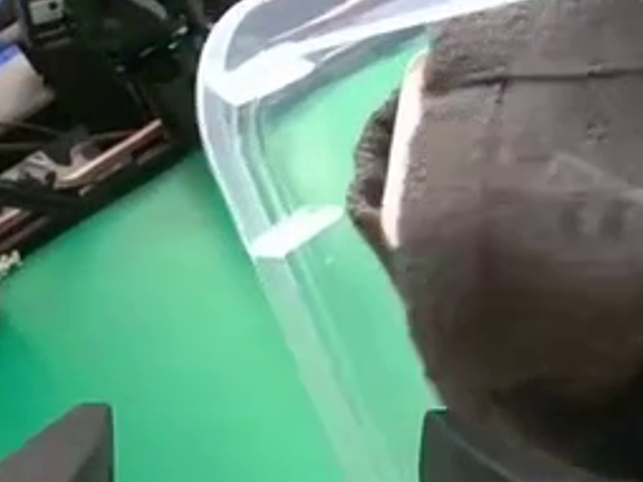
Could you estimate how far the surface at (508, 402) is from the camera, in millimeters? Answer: approximately 143 mm
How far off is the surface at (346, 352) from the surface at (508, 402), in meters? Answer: approximately 0.051 m
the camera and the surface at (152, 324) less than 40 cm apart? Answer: no
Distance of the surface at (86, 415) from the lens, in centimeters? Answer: approximately 9.9 cm
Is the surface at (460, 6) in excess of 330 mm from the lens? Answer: no
